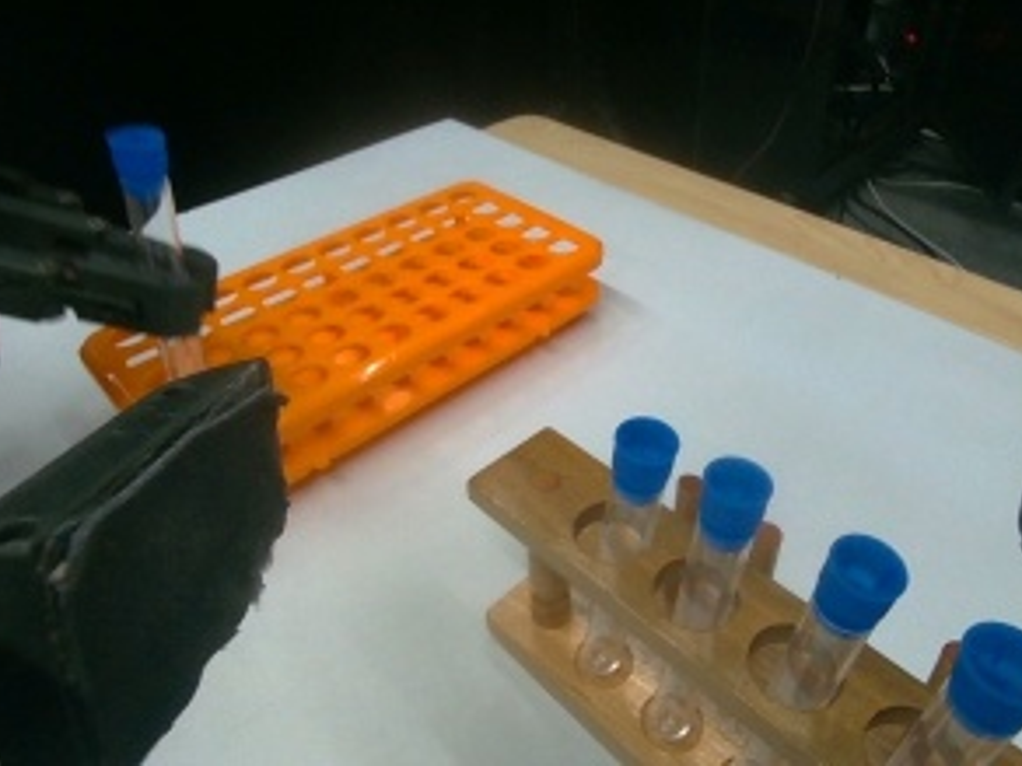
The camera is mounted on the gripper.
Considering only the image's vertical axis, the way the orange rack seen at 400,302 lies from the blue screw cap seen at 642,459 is up.
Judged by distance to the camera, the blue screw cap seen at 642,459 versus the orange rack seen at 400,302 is closer.
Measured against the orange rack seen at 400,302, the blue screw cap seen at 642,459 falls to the right in the image.
